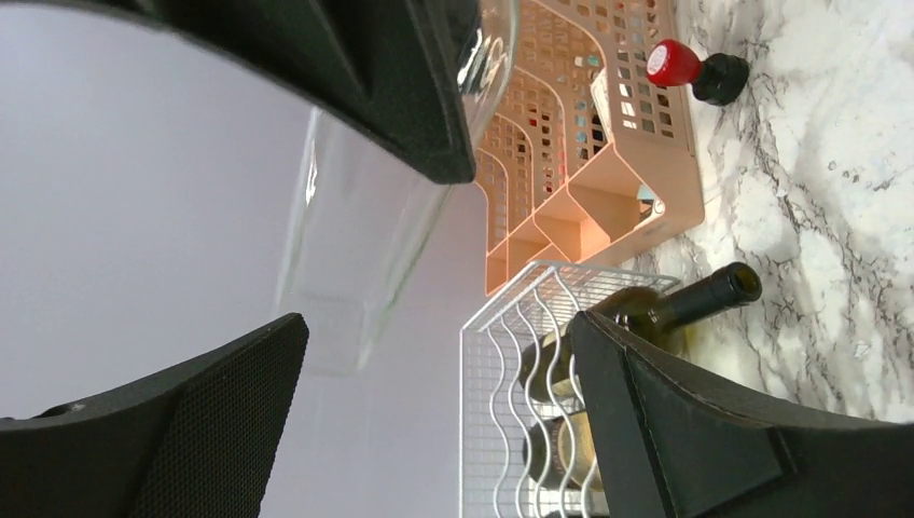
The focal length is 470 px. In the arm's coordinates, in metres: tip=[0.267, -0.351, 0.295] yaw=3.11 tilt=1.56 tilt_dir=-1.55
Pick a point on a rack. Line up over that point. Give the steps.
Rack: at (579, 196)
Spot straight below the gripper: right of the picture
Gap right in the picture ≈ -0.163 m
Gap up in the picture ≈ 0.267 m
Picture right, in the arm's axes = (cos(yaw), sin(yaw)) = (cos(3.11), sin(3.11)) = (-1.000, 0.032)
Picture up, in the arm's axes = (-sin(yaw), cos(yaw)) = (-0.032, -1.000)
Move = gap right · picture right + gap up · picture up = -0.163 · (-1.000, 0.032) + 0.267 · (-0.032, -1.000) = (0.154, -0.272) m
New position = tip + move = (0.267, -0.351) + (0.154, -0.272) = (0.421, -0.623) m
Length of the move = √(0.154² + (-0.272)²) = 0.313 m
Lined up to begin with (within 0.02 m)? 0.313 ≥ 0.02, so no
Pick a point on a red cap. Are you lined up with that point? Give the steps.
Red cap: at (674, 64)
Spot straight below the gripper: right of the picture
Gap right in the picture ≈ -0.015 m
Gap up in the picture ≈ 0.277 m
Picture right, in the arm's axes = (cos(yaw), sin(yaw)) = (cos(3.11), sin(3.11)) = (-1.000, 0.032)
Picture up, in the arm's axes = (-sin(yaw), cos(yaw)) = (-0.032, -1.000)
Move = gap right · picture right + gap up · picture up = -0.015 · (-1.000, 0.032) + 0.277 · (-0.032, -1.000) = (0.006, -0.277) m
New position = tip + move = (0.267, -0.351) + (0.006, -0.277) = (0.273, -0.628) m
Length of the move = √(0.006² + (-0.277)²) = 0.277 m
Lined up (within 0.02 m)? 0.277 ≥ 0.02, so no
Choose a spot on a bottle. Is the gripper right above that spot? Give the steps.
Bottle: at (652, 313)
Spot straight below the gripper: right of the picture
Gap right in the picture ≈ -0.135 m
Gap up in the picture ≈ 0.117 m
Picture right, in the arm's axes = (cos(yaw), sin(yaw)) = (cos(3.11), sin(3.11)) = (-1.000, 0.032)
Picture up, in the arm's axes = (-sin(yaw), cos(yaw)) = (-0.032, -1.000)
Move = gap right · picture right + gap up · picture up = -0.135 · (-1.000, 0.032) + 0.117 · (-0.032, -1.000) = (0.131, -0.121) m
New position = tip + move = (0.267, -0.351) + (0.131, -0.121) = (0.398, -0.472) m
Length of the move = √(0.131² + (-0.121)²) = 0.178 m
Lined up (within 0.02 m)? 0.178 ≥ 0.02, so no
